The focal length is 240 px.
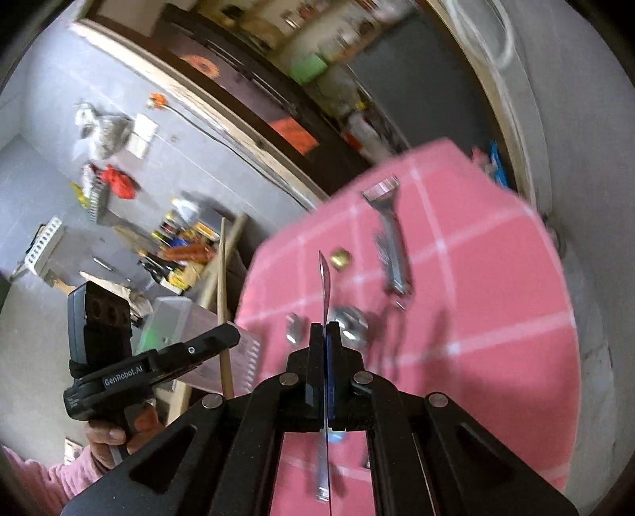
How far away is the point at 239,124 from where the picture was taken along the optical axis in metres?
0.61

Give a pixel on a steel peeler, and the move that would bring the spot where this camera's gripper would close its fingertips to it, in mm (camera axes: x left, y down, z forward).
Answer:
(391,234), offset (-74, -70, 115)

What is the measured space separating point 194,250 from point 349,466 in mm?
826

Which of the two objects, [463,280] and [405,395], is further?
[463,280]

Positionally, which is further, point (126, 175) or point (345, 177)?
point (345, 177)

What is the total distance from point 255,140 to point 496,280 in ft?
2.34

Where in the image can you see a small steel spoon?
(326, 278)

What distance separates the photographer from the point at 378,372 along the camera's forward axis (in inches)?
7.62

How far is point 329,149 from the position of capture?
1401 millimetres

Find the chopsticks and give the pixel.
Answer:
(222, 287)

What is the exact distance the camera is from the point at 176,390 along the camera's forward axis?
0.51 m

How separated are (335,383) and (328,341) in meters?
0.03

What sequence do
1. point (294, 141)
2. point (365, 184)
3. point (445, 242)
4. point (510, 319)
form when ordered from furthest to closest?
1. point (294, 141)
2. point (365, 184)
3. point (445, 242)
4. point (510, 319)

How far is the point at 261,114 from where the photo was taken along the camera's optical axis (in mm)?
1257

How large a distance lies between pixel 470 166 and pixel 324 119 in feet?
4.33

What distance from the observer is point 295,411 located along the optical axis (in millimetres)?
68

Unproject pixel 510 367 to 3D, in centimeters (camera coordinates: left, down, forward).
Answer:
(-12.2, 6.3, 11.0)

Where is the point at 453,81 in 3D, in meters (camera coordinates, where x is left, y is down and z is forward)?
(-0.541, -0.746, 0.652)

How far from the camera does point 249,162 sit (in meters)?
0.69

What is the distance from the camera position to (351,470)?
150 millimetres
